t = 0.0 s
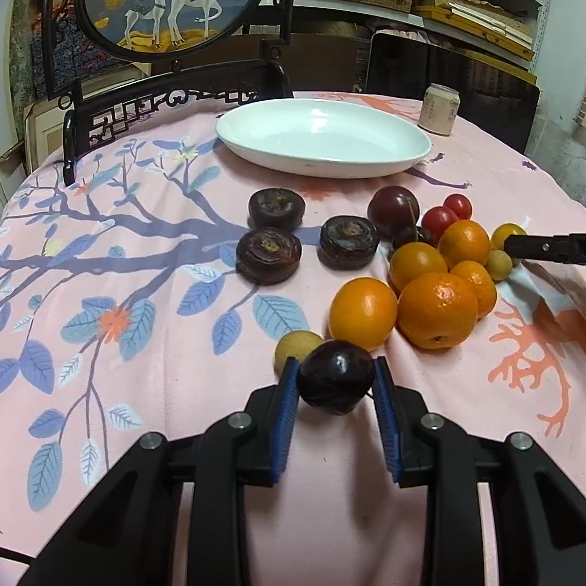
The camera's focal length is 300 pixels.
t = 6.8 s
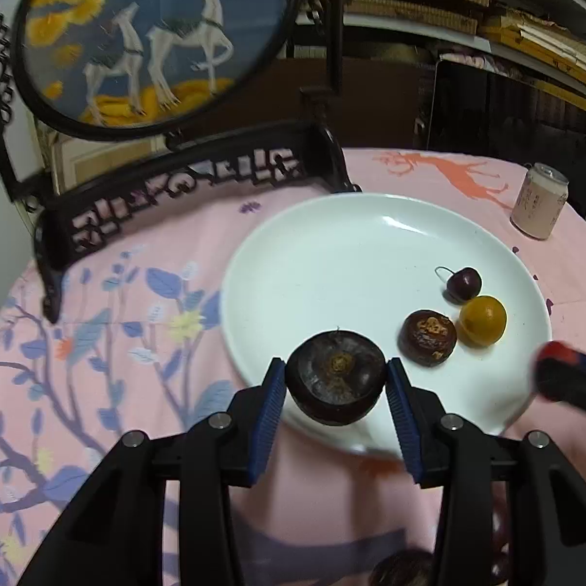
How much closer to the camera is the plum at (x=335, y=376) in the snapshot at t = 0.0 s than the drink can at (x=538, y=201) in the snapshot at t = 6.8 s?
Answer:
20.0 cm.
